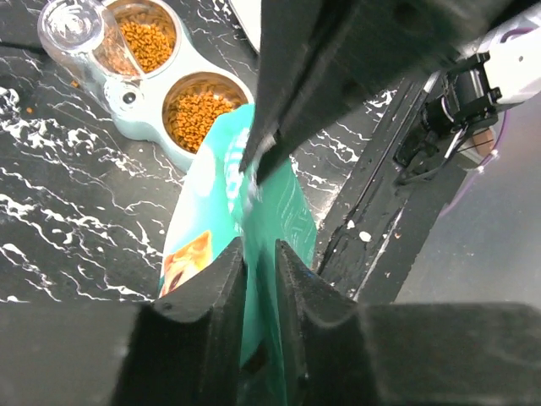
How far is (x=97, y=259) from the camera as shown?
47.4cm

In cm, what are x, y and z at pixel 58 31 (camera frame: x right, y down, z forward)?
(-18.1, -15.3, 28.8)

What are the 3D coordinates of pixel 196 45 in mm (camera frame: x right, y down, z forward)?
(-107, -254, 521)

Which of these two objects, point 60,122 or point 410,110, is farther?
point 410,110

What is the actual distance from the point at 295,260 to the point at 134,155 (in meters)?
0.446

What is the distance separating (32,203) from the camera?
0.476m

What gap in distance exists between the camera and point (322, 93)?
10.4cm

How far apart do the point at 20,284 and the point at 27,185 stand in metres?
0.142

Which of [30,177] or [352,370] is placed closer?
[352,370]

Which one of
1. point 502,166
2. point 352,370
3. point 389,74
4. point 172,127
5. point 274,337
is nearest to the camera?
point 352,370

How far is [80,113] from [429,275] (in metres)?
0.586

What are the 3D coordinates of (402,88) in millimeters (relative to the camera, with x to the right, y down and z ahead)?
(227, -192, 539)

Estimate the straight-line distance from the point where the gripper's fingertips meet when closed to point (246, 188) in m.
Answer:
0.027

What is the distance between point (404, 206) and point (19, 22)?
66.0 centimetres

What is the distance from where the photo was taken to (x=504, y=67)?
370 mm

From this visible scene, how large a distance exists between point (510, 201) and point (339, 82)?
1.880ft

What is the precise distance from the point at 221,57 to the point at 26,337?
551 millimetres

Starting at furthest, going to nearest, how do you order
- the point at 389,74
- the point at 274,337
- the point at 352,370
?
1. the point at 274,337
2. the point at 389,74
3. the point at 352,370

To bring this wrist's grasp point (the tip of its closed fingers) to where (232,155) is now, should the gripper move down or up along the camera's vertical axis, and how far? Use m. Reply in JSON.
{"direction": "up", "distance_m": 0.044}

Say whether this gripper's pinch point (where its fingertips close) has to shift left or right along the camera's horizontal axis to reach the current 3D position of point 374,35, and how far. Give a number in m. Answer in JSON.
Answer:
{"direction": "right", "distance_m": 0.029}

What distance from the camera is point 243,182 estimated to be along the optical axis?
15.3 cm

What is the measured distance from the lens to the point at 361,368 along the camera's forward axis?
0.032 m

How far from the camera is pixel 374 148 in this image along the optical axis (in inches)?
20.64

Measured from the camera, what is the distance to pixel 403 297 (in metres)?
0.499

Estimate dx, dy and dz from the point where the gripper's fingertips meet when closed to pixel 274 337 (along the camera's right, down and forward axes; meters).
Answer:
(0.006, 0.040, -0.003)

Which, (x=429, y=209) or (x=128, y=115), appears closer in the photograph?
(x=128, y=115)

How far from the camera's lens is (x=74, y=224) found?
0.477 m
